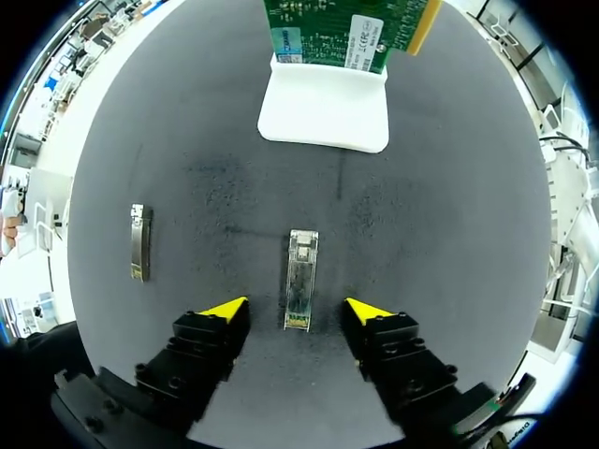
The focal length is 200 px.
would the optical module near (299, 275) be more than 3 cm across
No
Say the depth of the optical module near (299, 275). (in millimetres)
104 mm
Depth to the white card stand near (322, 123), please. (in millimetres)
106 mm
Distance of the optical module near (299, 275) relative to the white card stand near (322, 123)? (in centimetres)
8.9 cm
